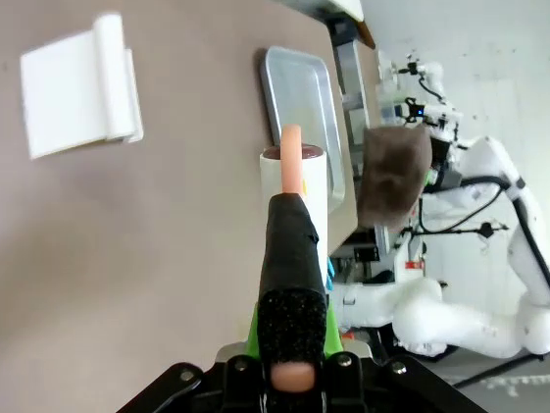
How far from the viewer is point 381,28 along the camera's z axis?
3190 millimetres

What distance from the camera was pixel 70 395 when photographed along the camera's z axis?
0.29 m

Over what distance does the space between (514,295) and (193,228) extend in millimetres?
3831

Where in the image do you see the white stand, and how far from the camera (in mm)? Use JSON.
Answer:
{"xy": [82, 89], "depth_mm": 274}

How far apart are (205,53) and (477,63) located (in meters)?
3.25

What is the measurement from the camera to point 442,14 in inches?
110.65

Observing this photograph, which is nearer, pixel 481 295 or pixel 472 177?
pixel 472 177

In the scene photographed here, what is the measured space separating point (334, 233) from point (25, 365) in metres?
0.75

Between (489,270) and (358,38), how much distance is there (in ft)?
8.83

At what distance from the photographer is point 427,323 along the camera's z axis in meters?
0.75

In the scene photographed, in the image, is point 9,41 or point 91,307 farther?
point 91,307

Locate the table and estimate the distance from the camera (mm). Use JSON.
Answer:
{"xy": [97, 261], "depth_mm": 341}

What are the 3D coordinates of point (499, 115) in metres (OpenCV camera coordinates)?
(2.114, -0.853, 2.816)

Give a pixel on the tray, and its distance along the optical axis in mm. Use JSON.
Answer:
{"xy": [303, 104], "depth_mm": 775}

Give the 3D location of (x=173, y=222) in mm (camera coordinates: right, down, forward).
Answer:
(-129, 20, 438)

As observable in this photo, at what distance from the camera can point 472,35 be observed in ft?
8.96

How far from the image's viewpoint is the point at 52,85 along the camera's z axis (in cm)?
27.0

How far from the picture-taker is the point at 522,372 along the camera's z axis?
2737 mm

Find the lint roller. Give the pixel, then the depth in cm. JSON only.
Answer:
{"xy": [293, 178], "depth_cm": 18.0}

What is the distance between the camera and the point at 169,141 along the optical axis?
0.44 meters

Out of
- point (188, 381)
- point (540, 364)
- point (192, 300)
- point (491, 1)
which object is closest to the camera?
point (188, 381)
